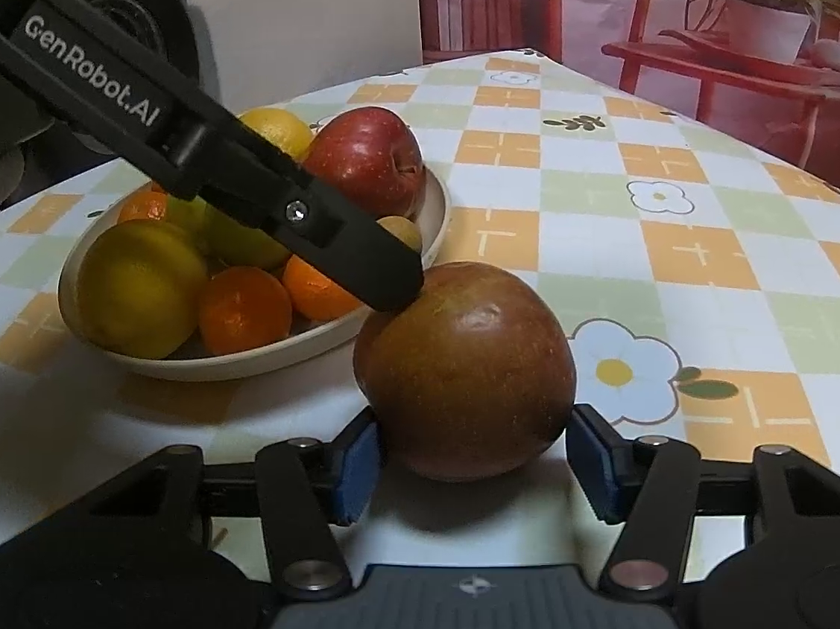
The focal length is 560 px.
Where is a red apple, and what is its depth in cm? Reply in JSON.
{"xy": [367, 153], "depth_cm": 22.9}
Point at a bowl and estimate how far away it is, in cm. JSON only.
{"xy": [240, 365], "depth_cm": 17.2}
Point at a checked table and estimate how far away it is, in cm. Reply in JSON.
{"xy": [702, 235], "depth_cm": 27.6}
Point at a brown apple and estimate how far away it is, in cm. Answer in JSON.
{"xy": [471, 362], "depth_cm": 11.5}
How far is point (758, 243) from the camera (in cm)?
27.0
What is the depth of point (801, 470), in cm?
7.4
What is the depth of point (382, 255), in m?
0.12
